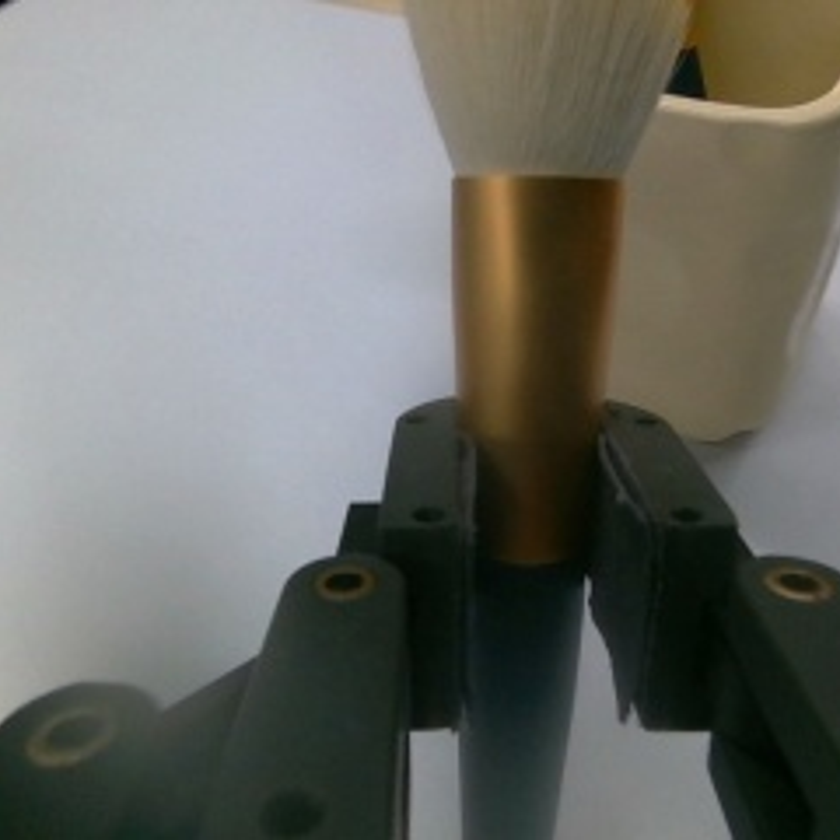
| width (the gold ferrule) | 1.6 cm |
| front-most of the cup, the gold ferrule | the gold ferrule |
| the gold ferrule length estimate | 4.5 cm |
